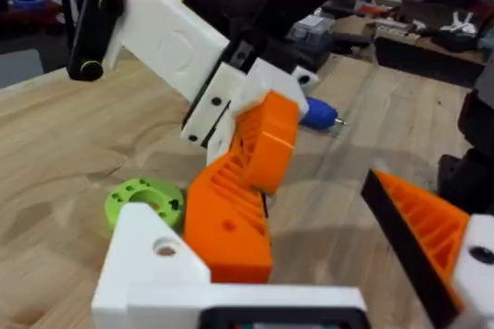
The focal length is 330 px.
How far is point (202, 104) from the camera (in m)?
0.250
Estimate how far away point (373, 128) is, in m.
0.601
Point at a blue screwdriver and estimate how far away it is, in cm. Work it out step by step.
Location: (320, 118)
Opposite edges: (321, 130), (330, 105)
Size in the image = sqrt((330 - 321)^2 + (130 - 105)^2) = 27 px
Actual size: about 4.3 cm
Depth = focal length * actual size / size in the image = 330 * 4.3 / 27 = 52.6 cm
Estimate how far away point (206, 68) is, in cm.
25.3
